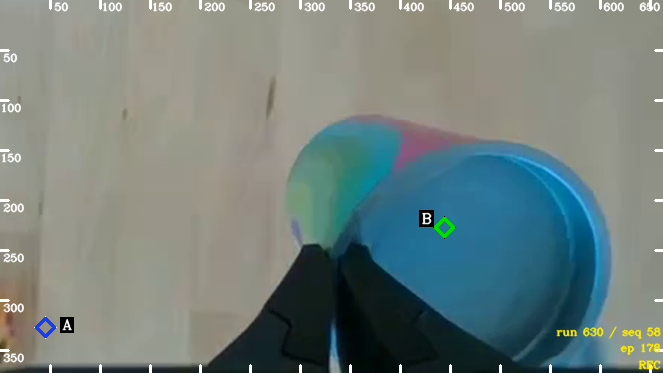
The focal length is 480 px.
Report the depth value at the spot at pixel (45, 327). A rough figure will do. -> 265mm
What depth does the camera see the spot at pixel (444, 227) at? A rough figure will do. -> 118mm
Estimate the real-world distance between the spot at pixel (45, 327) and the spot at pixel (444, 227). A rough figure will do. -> 256mm
